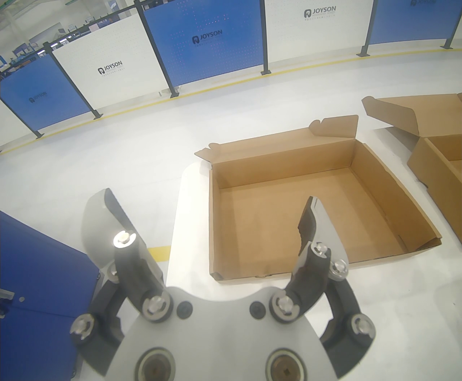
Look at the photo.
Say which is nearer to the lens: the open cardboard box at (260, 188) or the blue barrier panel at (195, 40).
The open cardboard box is in front.
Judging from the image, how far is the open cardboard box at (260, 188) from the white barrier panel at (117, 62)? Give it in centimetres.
Approximately 318.3 cm.
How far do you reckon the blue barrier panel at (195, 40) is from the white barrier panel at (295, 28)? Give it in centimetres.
Straight line: 138.2 cm.
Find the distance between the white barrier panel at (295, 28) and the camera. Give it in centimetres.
Maybe 221.1 cm.
